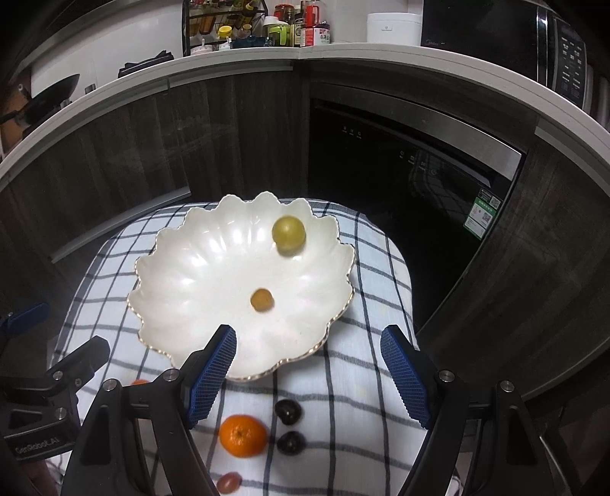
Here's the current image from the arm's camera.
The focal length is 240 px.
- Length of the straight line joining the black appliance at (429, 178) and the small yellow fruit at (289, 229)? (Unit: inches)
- roughly 11.4in
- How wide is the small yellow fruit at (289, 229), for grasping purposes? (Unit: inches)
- roughly 1.8in
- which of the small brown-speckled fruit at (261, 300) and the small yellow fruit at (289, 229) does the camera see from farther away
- the small yellow fruit
